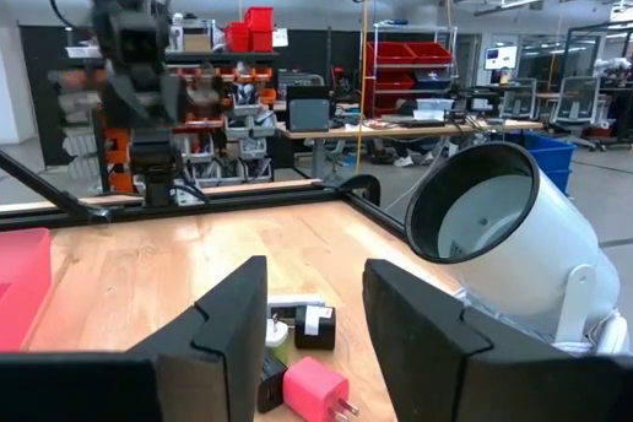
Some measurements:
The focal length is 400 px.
### Work out how much the end effector should move sideways and vertically to point at the red plug adapter. Roughly is fine.
18 millimeters to the right, 167 millimeters down

### What's the approach distance from the fingertips to the red plug adapter? Roughly is fine.
120 millimeters

